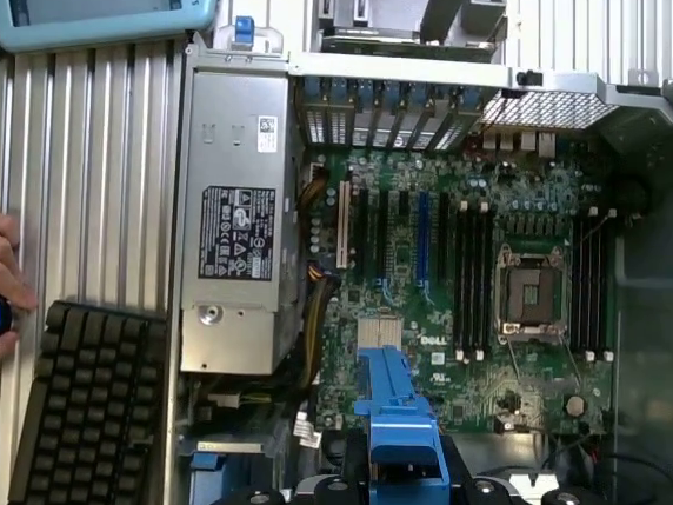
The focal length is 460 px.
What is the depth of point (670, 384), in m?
0.403
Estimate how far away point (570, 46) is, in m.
0.510
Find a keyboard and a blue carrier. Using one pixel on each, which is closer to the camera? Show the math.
Keyboard: pixel (80, 437), depth ≈ 44.3 cm
Blue carrier: pixel (399, 449), depth ≈ 10.6 cm
Comparison: 10.6 < 44.3
Closer to the camera: blue carrier
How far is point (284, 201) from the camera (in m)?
0.330
